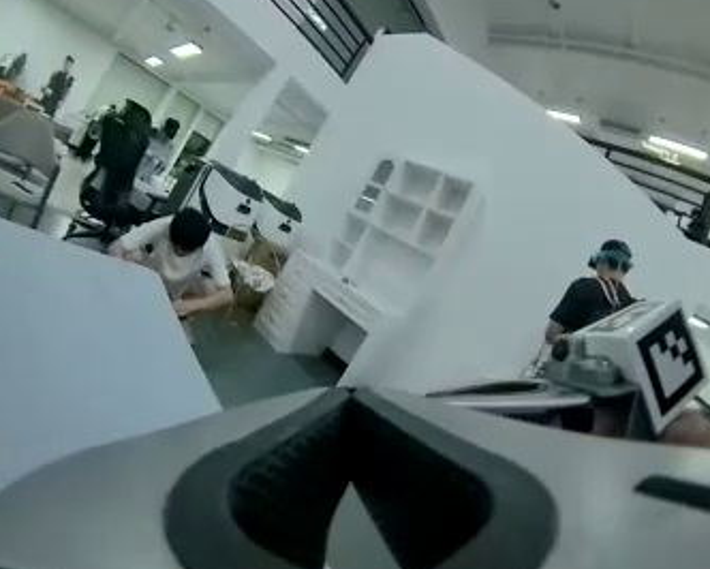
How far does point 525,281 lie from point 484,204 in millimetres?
677

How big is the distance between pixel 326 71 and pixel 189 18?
5.734 ft

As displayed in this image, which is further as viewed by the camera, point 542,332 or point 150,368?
point 542,332

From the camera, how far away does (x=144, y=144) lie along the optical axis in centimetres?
172.3

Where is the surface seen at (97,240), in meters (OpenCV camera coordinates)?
(-1.995, -0.272, 2.065)

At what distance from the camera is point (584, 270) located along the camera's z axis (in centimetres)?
195.0

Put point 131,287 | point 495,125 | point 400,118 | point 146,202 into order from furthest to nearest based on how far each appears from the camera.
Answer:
point 400,118 → point 495,125 → point 146,202 → point 131,287

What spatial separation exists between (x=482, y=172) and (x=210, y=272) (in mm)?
2159

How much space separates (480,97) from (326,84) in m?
1.838

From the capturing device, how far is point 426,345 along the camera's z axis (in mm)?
2439

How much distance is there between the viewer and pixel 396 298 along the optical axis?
2.601 meters

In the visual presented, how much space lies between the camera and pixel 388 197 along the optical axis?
2.651 m

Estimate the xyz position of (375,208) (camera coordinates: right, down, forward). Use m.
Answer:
(0.175, -0.639, 2.653)

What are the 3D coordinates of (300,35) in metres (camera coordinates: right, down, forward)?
(-0.588, -2.690, 2.808)

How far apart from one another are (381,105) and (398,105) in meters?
0.219

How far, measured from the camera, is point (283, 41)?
2.739 meters

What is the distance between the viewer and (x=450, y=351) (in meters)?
2.343

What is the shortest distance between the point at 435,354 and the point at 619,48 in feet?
18.481

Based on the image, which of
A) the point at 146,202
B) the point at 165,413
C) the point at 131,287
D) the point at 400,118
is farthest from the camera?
the point at 400,118

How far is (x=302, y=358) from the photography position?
264.4cm

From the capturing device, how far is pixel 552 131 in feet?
7.069

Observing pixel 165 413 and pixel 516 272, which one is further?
pixel 516 272

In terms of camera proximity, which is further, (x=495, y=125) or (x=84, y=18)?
(x=84, y=18)
